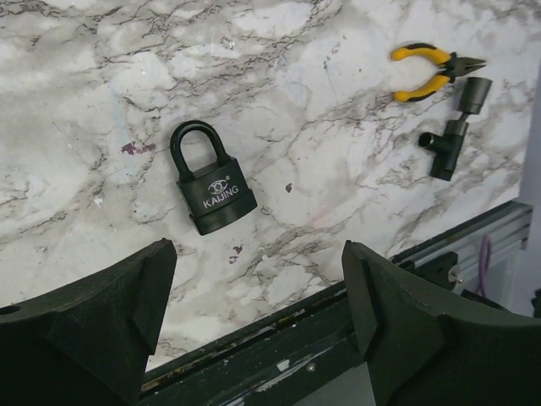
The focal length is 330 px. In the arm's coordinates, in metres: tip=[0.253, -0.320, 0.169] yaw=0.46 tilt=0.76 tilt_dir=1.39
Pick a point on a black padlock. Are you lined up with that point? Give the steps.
Black padlock: pixel (216, 194)
Spot straight below the gripper: (181, 189)
Gap right in the image ≈ 0.026 m
Gap up in the image ≈ -0.006 m
Image right, in the arm's axes = (cos(yaw), sin(yaw)) = (cos(0.46), sin(0.46)) = (0.896, 0.444)
Image up, in the arm's axes = (-sin(yaw), cos(yaw)) = (-0.444, 0.896)
Move = gap right × image right + gap up × image up = 0.026 × (0.896, 0.444) + (-0.006) × (-0.444, 0.896) = (0.026, 0.006) m
Target = tip + move = (0.253, -0.320) + (0.026, 0.006) = (0.279, -0.314) m
Distance to move = √(0.026² + 0.006²) = 0.027 m
Lined up (within 0.02 m)? 0.027 ≥ 0.02, so no
